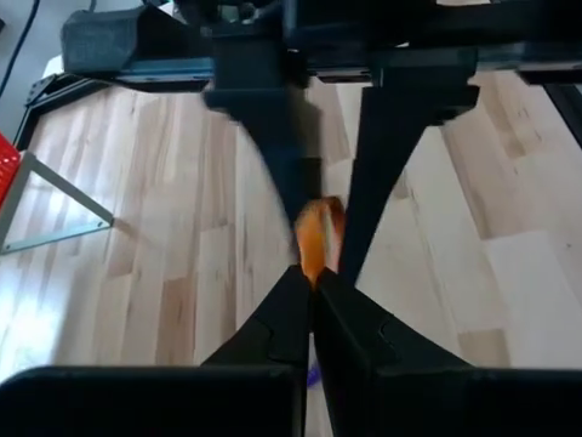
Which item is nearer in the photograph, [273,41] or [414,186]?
[273,41]

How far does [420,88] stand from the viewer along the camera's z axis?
0.11m

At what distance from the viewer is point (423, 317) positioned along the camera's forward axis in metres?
0.31

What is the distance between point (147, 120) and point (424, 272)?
0.45 meters

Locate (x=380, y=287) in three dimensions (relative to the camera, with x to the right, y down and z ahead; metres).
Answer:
(0.074, 0.058, 0.334)

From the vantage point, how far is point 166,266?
0.43m

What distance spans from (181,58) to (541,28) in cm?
10.9

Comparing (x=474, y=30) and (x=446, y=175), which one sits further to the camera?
(x=446, y=175)

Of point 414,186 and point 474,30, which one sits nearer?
point 474,30

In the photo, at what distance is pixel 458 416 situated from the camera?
0.121 feet

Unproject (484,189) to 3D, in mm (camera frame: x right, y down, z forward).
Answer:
(165, -24, 344)

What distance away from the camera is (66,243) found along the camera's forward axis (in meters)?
0.51

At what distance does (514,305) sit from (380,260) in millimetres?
104

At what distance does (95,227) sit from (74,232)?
1.45 inches

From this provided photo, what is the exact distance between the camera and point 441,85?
10.8 cm

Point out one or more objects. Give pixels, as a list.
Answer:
- orange band (318, 233)

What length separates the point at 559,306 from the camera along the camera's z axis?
0.927 ft

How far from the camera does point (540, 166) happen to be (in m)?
0.34
